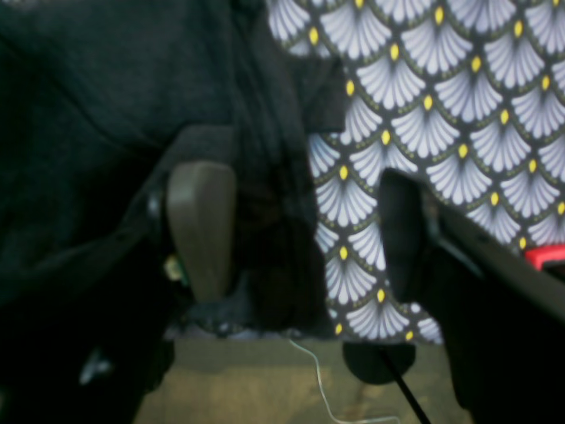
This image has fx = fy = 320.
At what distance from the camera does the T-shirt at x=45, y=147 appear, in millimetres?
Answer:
128 millimetres from the camera.
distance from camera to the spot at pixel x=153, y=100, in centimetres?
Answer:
Its depth is about 12.0 centimetres.
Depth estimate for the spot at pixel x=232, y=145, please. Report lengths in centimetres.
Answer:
The spot at pixel x=232, y=145 sits about 12.4 centimetres away.
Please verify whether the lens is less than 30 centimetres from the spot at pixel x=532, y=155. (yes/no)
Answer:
yes
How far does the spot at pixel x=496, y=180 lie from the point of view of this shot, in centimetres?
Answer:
The camera is 15.4 centimetres from the spot at pixel x=496, y=180.
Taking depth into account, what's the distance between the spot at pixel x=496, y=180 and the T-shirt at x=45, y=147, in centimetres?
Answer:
That's roughly 19.8 centimetres.
